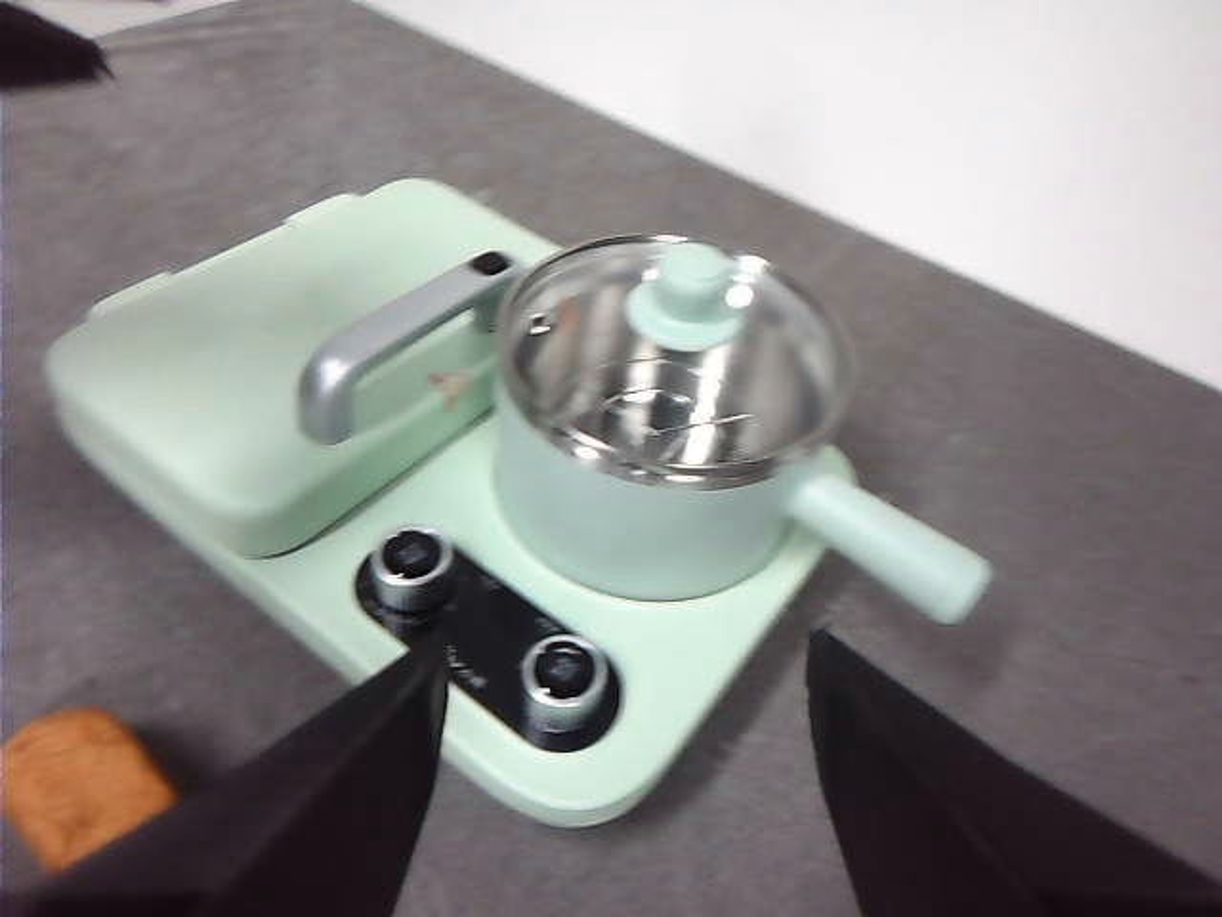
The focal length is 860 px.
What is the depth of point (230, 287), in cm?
45.9
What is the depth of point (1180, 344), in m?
0.660
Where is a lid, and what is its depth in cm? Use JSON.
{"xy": [673, 390], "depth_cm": 43.7}
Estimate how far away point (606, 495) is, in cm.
34.6
